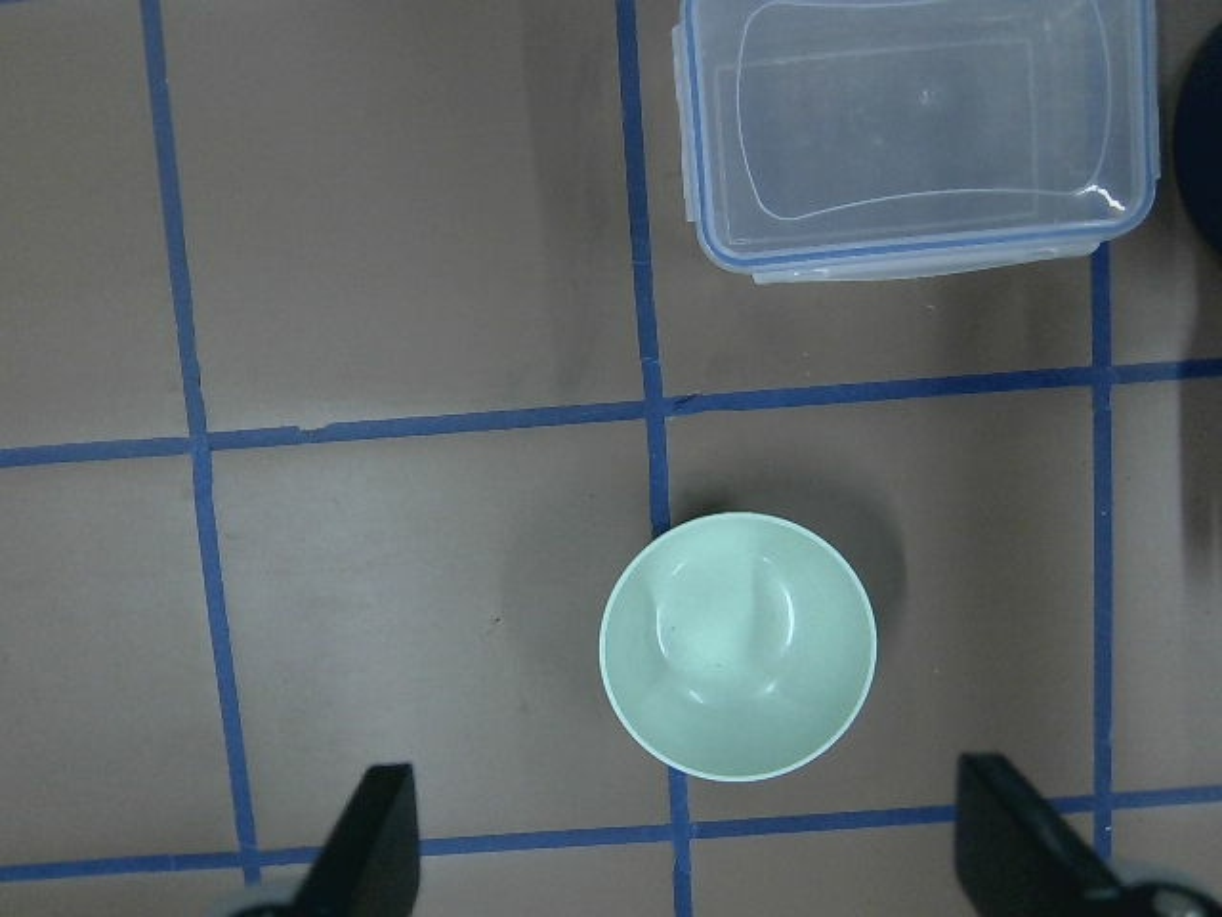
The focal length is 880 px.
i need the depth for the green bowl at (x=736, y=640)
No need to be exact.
48 cm
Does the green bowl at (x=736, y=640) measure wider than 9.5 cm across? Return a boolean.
true
